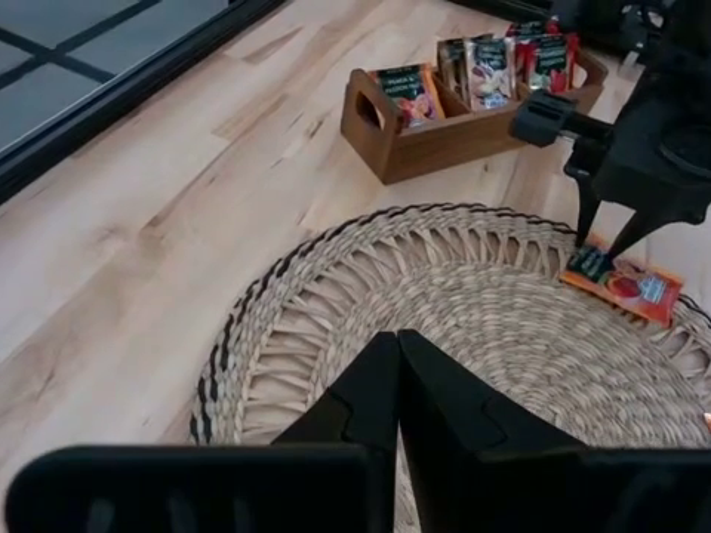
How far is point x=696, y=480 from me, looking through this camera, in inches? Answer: Approximately 1.4 in.
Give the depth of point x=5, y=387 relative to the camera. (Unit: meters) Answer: Depth: 0.255 m.
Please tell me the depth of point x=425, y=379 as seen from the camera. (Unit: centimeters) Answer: I'd say 8.0 cm.
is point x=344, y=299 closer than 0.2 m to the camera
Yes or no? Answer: No.
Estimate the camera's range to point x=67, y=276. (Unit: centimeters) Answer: It's about 30.3 cm away.
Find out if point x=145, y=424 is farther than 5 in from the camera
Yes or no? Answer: Yes.
